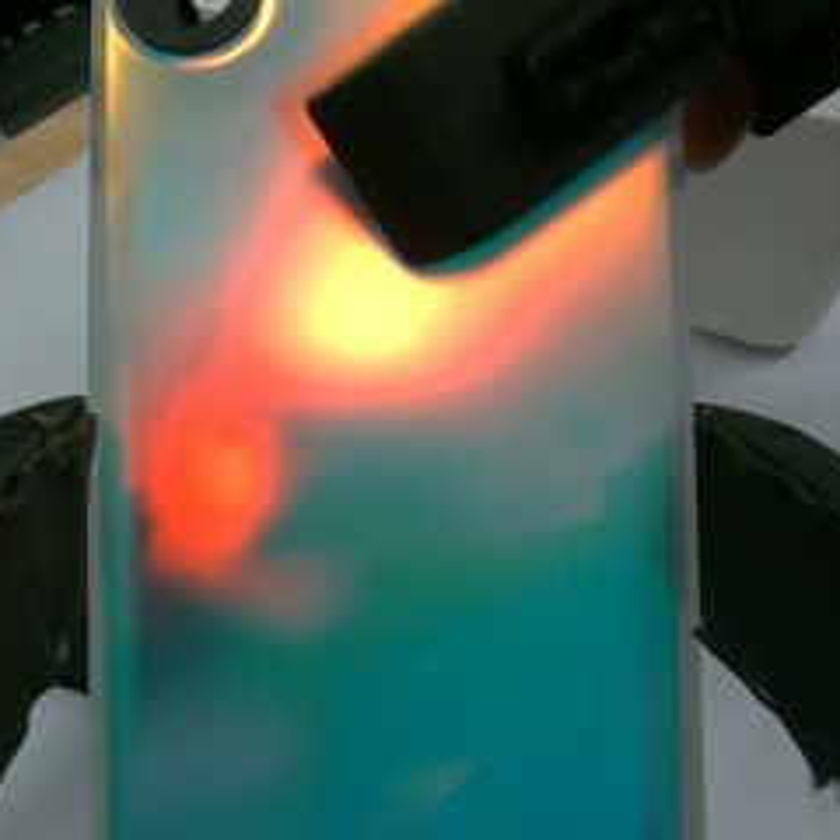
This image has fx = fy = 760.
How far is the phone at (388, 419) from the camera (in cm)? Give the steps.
Physical size ≈ 6.9 cm
Opposite edges: (103, 419), (687, 419)
Size in pixels = 687 - 103 = 584 px
Depth = focal length × physical size / size in pixels = 760 × 6.9 / 584 = 9.0 cm
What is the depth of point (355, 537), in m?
0.089
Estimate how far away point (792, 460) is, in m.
0.078
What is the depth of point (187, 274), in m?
0.092
